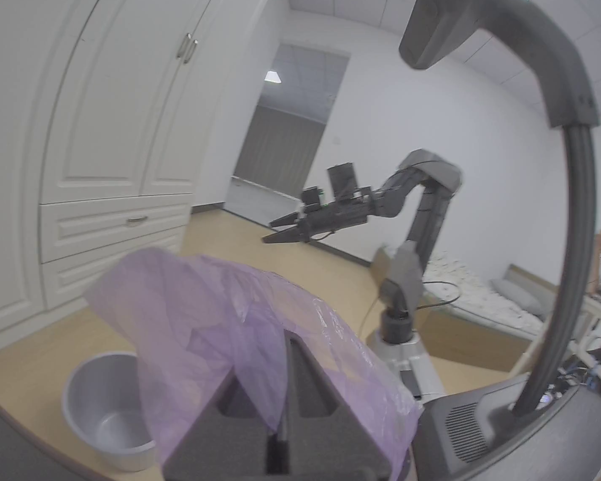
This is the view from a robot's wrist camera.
### From where this photo was taken, how far away is the point at 254,235 in m?
2.3 metres

### Is the point at 375,119 set back farther from the camera than the point at 443,288? (Y/N)
Y

### Tell me how far into the scene the point at 151,114 sits, measured from the camera. (Unit: m)
0.6 metres

### What is the distance between the camera and the point at 236,230 in m?
2.2 metres

### Estimate depth: the point at 392,116. (Unit: m)
2.2 metres

### What's the range from the camera to the point at 340,147 in m?
2.4 metres

